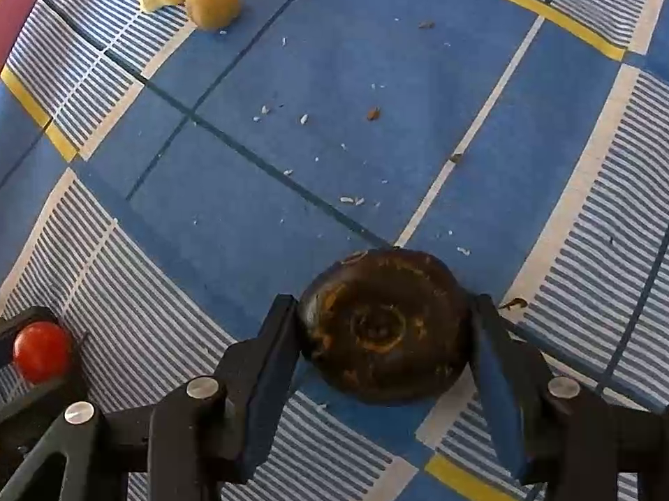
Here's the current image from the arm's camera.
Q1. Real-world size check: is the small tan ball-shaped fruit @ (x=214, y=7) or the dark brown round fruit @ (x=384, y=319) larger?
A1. the dark brown round fruit

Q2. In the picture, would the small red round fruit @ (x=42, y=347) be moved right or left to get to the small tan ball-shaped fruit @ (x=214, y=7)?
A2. right

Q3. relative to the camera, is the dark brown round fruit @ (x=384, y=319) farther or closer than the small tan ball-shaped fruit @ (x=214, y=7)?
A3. closer

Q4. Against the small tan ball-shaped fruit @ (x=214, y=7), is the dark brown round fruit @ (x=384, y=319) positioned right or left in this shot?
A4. right

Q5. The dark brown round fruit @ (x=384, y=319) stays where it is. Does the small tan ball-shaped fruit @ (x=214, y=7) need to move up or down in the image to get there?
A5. down

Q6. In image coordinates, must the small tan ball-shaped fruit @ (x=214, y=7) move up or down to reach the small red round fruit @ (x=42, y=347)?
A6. down

